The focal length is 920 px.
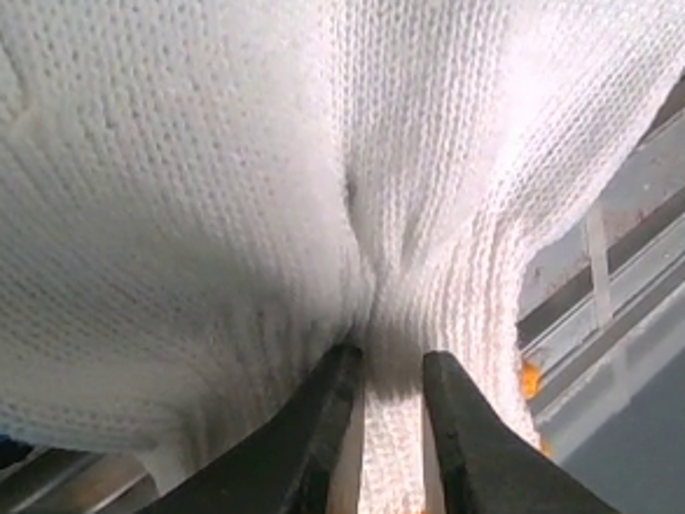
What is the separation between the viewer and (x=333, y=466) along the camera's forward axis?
101 millimetres

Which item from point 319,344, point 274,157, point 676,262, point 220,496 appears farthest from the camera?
point 676,262

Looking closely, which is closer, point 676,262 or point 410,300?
point 410,300

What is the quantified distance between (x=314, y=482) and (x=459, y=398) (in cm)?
3.2

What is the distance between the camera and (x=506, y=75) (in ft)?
0.40

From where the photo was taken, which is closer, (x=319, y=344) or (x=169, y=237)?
(x=169, y=237)

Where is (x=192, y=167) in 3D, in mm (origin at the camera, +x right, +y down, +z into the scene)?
(-17, -10, 104)

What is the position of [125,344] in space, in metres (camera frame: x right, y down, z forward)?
(-0.026, 0.011, 0.112)

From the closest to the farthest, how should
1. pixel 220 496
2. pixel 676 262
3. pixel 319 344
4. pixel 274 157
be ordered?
1. pixel 220 496
2. pixel 274 157
3. pixel 319 344
4. pixel 676 262

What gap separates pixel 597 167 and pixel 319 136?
0.152 ft

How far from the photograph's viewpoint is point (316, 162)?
117mm

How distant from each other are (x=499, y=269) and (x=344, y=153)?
0.114 feet

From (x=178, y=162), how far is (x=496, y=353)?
0.07m

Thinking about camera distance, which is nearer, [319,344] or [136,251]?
[136,251]

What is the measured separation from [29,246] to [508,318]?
3.09 inches

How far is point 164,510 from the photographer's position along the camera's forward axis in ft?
0.27

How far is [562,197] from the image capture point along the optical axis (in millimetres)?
139

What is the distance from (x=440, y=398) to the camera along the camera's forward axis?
0.12 metres

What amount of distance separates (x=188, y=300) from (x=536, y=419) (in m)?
0.12

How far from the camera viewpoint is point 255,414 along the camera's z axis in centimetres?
12.9

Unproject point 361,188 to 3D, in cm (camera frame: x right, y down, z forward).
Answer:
(0.3, -0.9, 12.5)

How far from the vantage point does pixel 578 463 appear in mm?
232

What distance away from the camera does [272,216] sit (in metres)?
0.11
